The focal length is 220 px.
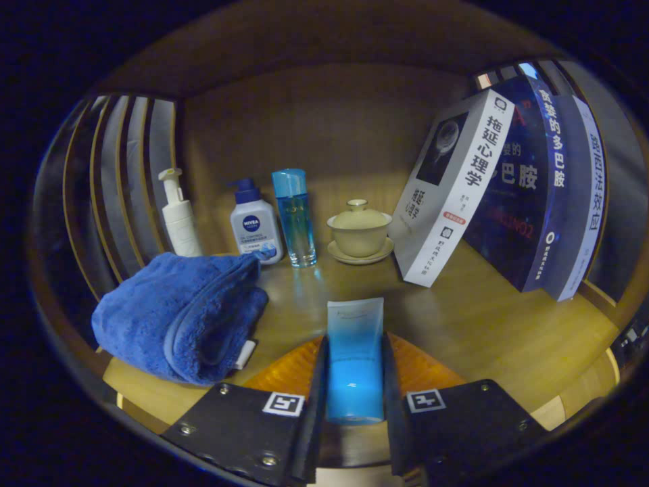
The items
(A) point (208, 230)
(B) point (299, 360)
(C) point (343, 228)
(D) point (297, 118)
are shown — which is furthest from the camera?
(A) point (208, 230)

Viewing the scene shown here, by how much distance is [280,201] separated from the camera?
0.253 meters

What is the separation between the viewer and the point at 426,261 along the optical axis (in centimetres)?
19.2

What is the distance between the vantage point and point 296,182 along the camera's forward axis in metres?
0.242

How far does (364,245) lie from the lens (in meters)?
0.248

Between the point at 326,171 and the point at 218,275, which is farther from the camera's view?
the point at 326,171

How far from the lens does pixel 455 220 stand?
16.9 cm

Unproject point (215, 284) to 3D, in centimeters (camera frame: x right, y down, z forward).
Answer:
(-8.6, 3.5, 15.6)

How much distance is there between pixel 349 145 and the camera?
30.4 cm

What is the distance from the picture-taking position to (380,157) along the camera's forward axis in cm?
30.9

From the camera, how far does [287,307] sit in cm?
21.2

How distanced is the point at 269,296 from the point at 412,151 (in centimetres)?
31.2

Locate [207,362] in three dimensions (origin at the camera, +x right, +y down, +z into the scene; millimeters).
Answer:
(-80, 86, 108)

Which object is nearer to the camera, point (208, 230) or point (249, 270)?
point (249, 270)

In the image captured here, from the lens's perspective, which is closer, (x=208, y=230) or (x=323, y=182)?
(x=323, y=182)

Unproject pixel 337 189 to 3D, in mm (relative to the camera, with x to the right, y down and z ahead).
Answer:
(19, -96, 331)

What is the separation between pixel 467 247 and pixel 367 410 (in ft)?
0.963

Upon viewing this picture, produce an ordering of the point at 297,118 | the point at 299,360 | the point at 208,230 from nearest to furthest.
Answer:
the point at 299,360 < the point at 297,118 < the point at 208,230

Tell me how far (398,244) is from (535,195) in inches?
6.90

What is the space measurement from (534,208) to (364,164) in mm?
246

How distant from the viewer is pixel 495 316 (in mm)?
142

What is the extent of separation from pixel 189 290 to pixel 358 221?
19.1 centimetres

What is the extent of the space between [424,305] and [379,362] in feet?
0.326
